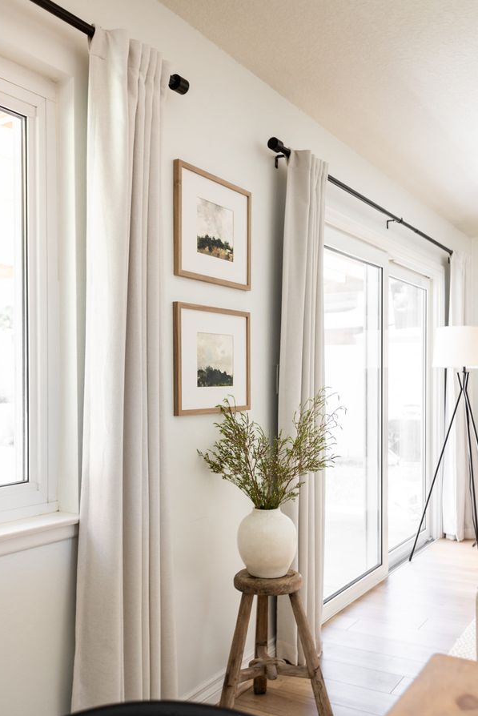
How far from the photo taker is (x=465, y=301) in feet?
19.9

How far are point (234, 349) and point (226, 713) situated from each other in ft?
6.91

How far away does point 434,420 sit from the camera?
584 centimetres

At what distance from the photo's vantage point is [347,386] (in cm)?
414

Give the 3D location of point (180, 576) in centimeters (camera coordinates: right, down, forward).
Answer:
(-22, 81, 256)

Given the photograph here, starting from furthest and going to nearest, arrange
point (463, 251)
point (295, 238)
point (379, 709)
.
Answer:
point (463, 251) > point (295, 238) > point (379, 709)

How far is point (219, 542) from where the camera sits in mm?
2807

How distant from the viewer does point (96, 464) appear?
2035 millimetres

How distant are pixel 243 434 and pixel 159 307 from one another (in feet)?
2.22

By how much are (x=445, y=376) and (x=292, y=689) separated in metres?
3.61

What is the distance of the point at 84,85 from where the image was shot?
2179 mm

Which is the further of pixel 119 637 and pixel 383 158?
pixel 383 158

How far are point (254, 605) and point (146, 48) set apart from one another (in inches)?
90.1

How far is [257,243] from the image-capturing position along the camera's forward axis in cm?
314

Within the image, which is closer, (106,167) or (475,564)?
(106,167)

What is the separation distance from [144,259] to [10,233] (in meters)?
0.40

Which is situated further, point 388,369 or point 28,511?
point 388,369

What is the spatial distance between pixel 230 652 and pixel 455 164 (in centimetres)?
321

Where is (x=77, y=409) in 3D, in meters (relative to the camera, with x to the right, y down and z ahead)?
(-0.49, 0.16, 2.11)

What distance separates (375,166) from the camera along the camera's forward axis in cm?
436

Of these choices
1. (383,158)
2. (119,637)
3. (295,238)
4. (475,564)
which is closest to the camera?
(119,637)

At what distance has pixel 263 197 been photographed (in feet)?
10.5

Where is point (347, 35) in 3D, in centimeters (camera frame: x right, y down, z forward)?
(41, -123, 274)
